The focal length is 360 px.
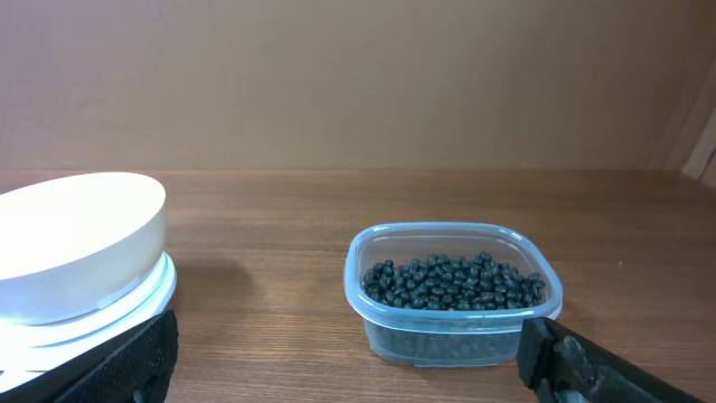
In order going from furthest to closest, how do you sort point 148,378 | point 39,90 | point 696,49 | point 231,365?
point 39,90 > point 696,49 > point 231,365 > point 148,378

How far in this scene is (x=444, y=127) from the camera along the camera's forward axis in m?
0.60

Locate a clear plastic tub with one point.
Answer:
(449, 325)

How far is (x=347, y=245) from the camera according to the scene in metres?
0.44

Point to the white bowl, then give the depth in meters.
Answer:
(68, 243), 0.358 meters

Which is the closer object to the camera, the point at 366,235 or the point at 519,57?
the point at 366,235

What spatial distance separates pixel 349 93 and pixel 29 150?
56.9 centimetres

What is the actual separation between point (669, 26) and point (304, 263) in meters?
0.61

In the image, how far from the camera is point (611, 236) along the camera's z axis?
0.45 metres

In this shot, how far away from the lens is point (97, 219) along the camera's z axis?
0.37 metres

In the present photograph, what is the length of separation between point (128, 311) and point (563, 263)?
1.431 ft

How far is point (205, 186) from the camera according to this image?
1.904ft

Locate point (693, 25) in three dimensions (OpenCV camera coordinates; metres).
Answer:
(0.484, -0.251, 0.515)

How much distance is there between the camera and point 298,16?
52.0 cm

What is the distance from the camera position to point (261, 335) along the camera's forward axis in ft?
1.05

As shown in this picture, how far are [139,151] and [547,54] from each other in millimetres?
682

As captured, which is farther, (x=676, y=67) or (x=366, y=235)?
(x=676, y=67)

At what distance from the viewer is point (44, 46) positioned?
0.55m

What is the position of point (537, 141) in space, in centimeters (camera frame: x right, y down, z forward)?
(30.7, -9.9, 60.5)
